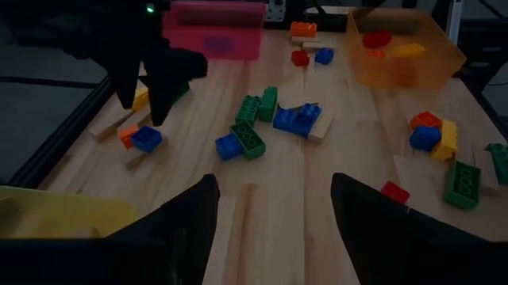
Prompt: Between the small blue block seen at (147, 138) and the plain wooden block seen at (320, 129), which has the larger pixel column number, counting from the image's left edge: the plain wooden block seen at (320, 129) or the small blue block seen at (147, 138)?
Response: The plain wooden block

Prompt: In the camera's view, which way would the plain wooden block seen at (320, 129) need to slide to line up with the blue brick seen at (425, 135): right or left?
Response: Right

Prompt: With pixel x growing to the right, is the x of the blue brick seen at (425, 135) minus the x of the small blue block seen at (147, 138) negative or positive?
Response: Positive

Prompt: With pixel x growing to the right, is the gripper's x-coordinate larger or smaller than the long wooden block seen at (103, 129)'s in the camera image?
Response: Larger

Prompt: Which border of the image, left or right, is nearer to the long wooden block seen at (103, 129)?
Response: Left

